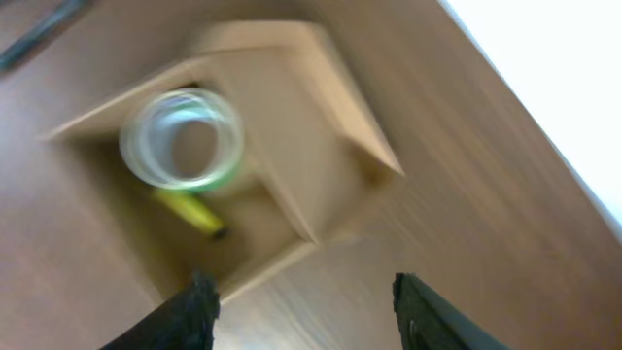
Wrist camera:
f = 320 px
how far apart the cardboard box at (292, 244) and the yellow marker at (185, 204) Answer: 131 millimetres
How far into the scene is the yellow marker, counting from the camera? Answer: 357 millimetres
